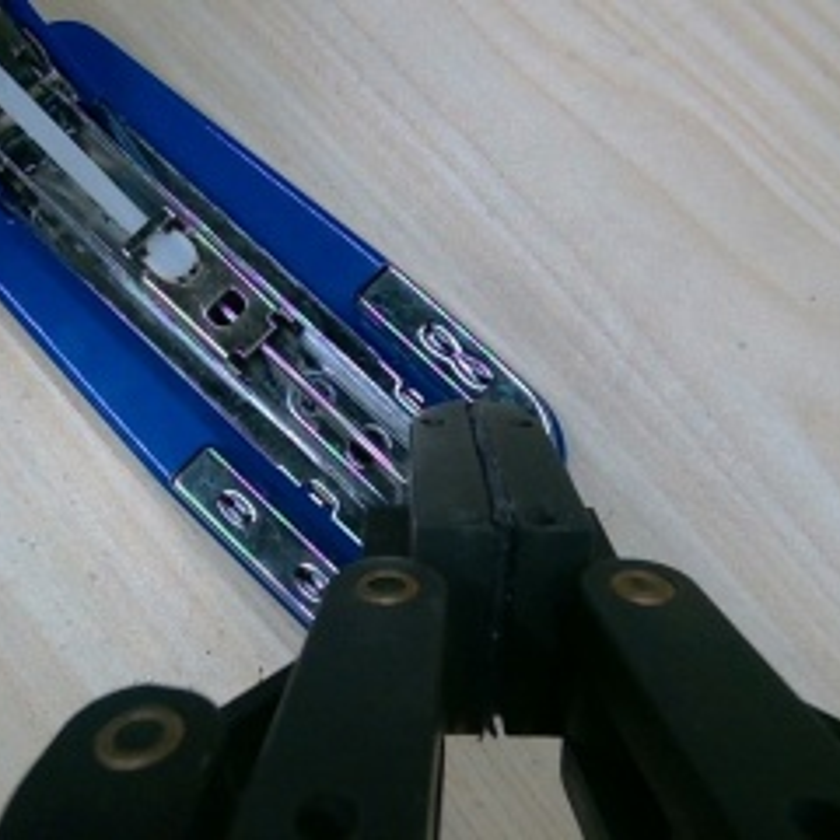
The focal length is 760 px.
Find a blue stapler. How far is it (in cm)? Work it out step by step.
Pixel: (253, 344)
Edge pixels: (43, 341), (241, 143)
Span in the image = sqrt((241 - 43)**2 + (341 - 143)**2) = 280 px
Physical span ~ 5.1 cm
Distance = focal length * physical span / span in the image = 760 * 5.1 / 280 = 13.8 cm
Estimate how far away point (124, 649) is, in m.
0.136
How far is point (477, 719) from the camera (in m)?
0.075
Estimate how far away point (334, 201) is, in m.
0.150
